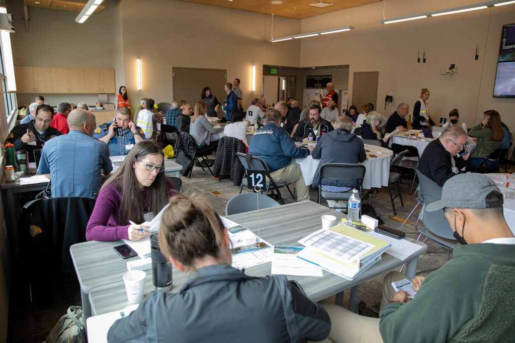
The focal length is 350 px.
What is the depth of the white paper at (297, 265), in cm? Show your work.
Edges: (271, 265), (321, 268)
Actual span: about 25.2 cm
Span in pixels = sqrt((321 - 271)^2 + (268 - 265)^2) = 50 px
Distance = focal length * actual span / span in pixels = 350 * 25.2 / 50 = 176.4 cm
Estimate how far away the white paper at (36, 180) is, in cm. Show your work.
Edges: (19, 181), (49, 177)
Actual span: about 29.0 cm
Span in pixels = sqrt((49 - 19)^2 + (181 - 177)^2) = 30 px
Distance = focal length * actual span / span in pixels = 350 * 29.0 / 30 = 338.3 cm
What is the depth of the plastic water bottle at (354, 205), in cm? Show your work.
Edges: (355, 188), (353, 221)
Actual span: about 22.9 cm
Span in pixels = sqrt((355 - 353)^2 + (221 - 188)^2) = 33 px
Distance = focal length * actual span / span in pixels = 350 * 22.9 / 33 = 242.9 cm
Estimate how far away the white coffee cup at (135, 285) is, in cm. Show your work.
Edges: (134, 270), (134, 304)
Actual span: about 13.7 cm
Span in pixels = 304 - 270 = 34 px
Distance = focal length * actual span / span in pixels = 350 * 13.7 / 34 = 141.0 cm
